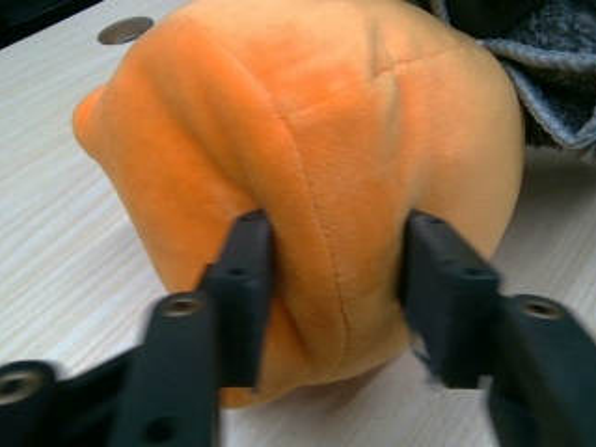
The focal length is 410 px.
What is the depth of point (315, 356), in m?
0.106
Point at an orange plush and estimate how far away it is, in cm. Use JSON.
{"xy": [319, 110], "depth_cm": 9.5}
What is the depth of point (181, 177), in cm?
9.7
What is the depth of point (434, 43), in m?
0.112
